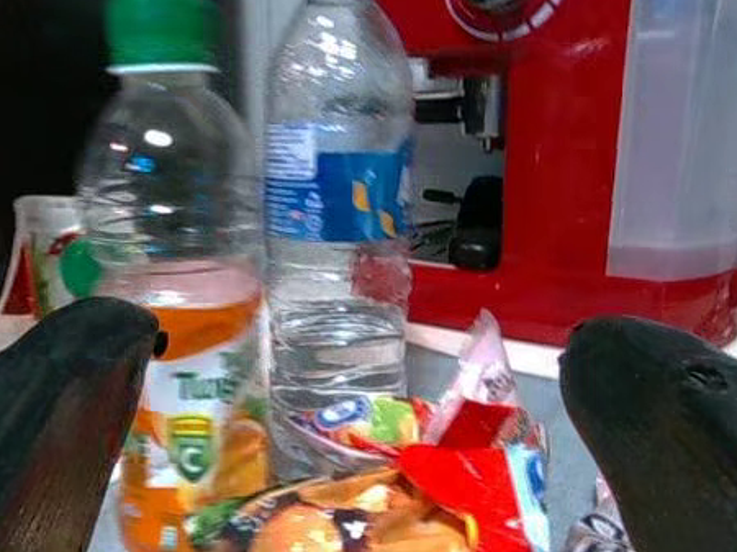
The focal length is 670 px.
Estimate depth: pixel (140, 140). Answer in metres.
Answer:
The depth is 0.191 m.
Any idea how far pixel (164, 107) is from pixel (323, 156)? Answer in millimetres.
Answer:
Straight line: 66 mm.
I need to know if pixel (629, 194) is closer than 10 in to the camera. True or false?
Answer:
false
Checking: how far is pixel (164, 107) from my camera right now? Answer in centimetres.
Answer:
Approximately 19.4 cm.
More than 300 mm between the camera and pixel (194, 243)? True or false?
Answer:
false
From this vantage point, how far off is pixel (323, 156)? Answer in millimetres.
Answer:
I'd say 243 mm.
